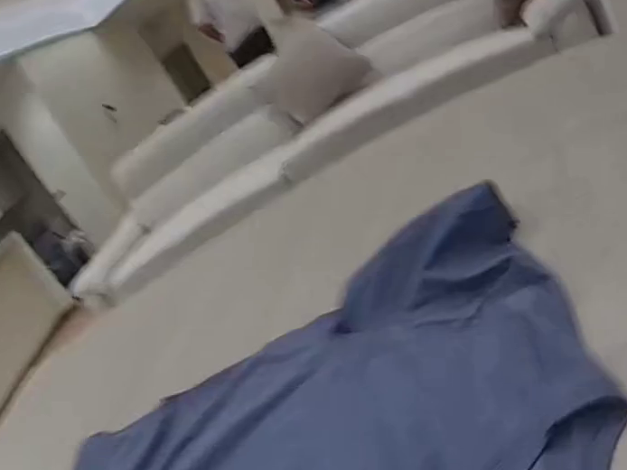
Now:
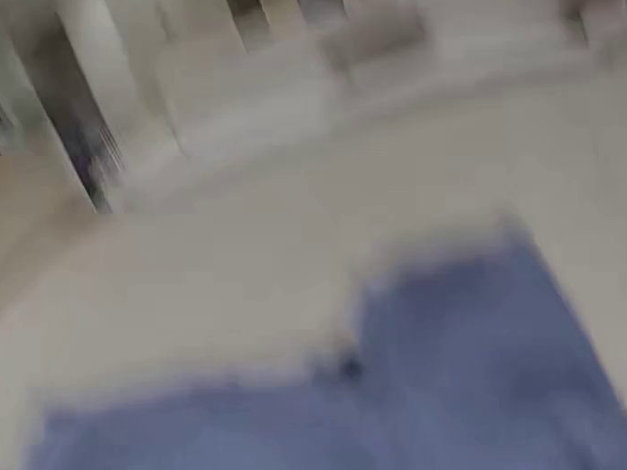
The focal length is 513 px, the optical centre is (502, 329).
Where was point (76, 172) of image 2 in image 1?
[56, 277]
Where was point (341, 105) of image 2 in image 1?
[295, 155]
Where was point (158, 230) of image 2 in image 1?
[127, 342]
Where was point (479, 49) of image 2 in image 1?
[420, 65]
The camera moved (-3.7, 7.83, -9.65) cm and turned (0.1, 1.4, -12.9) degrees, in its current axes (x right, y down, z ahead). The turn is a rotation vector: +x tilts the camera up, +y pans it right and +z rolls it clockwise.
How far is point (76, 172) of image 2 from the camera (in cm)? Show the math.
In image 1: (56, 277)
Lens distortion: too large to triangulate
Depth by eye ≈ 391.5 cm
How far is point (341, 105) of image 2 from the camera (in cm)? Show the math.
In image 1: (295, 155)
Lens distortion: too large to triangulate
Depth by eye ≈ 228.9 cm
